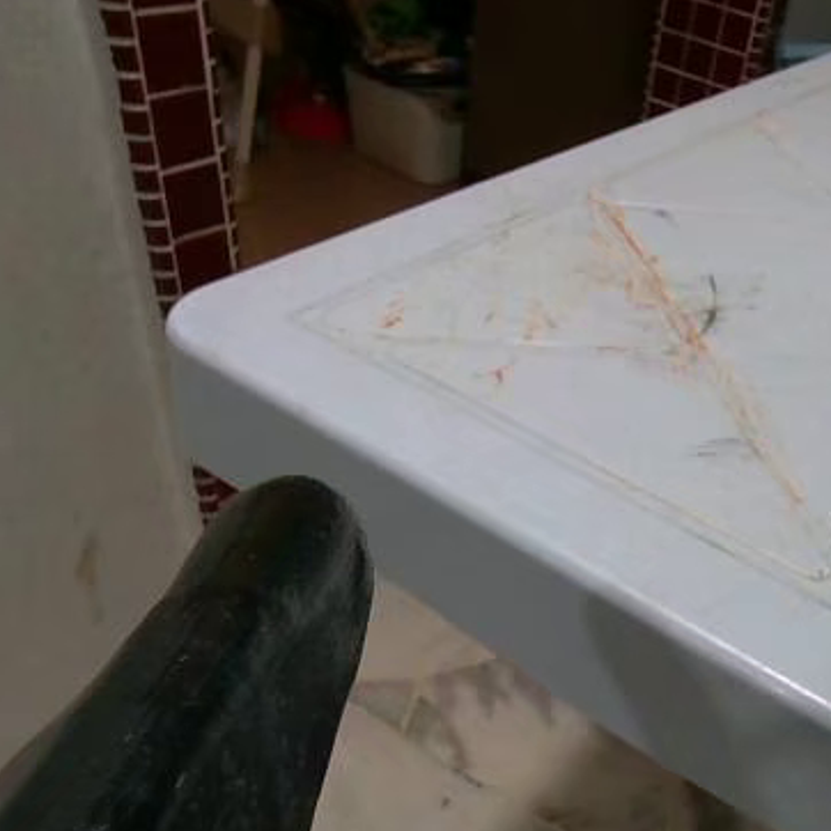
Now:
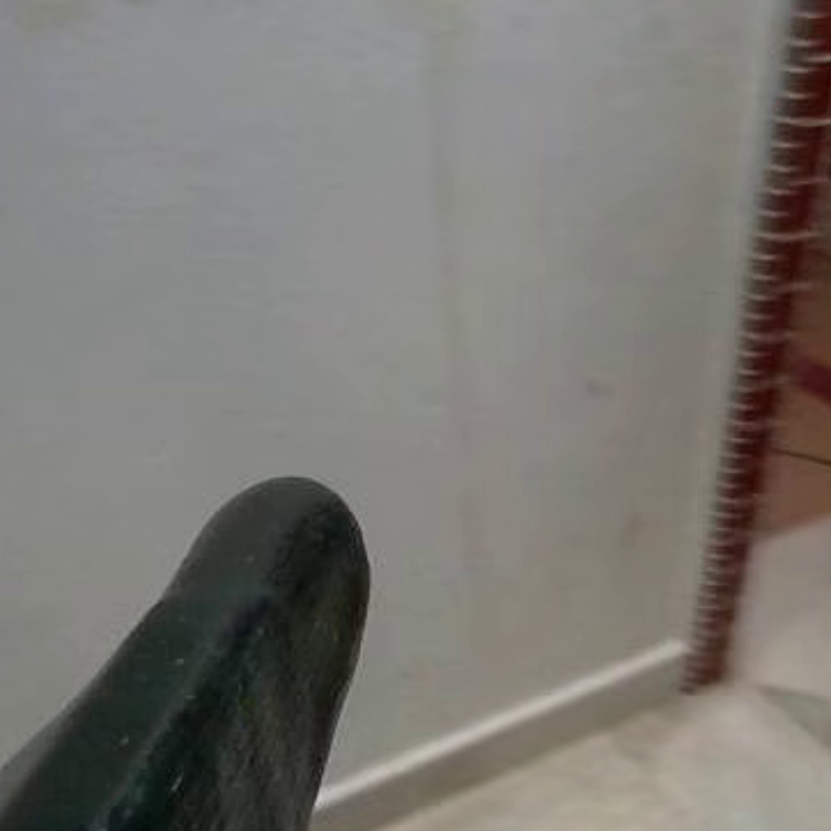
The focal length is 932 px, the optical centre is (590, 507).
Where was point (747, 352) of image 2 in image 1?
hidden
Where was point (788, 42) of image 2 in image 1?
out of view
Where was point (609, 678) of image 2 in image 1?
hidden
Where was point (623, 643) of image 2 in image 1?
hidden
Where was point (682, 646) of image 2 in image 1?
hidden
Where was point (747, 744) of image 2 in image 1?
hidden
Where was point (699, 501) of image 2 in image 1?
[181, 504]
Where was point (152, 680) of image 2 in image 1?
on the gripper
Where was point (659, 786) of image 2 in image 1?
out of view
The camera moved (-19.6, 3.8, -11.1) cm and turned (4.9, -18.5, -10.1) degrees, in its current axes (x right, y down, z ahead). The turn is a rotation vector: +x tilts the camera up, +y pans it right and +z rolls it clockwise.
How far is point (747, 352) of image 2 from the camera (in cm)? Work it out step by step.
Same point in image 1: hidden, so can't triangulate
Depth ≈ 88.1 cm
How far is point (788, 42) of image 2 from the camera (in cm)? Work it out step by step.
Same point in image 1: out of view, so can't triangulate
Depth ≈ 75.2 cm
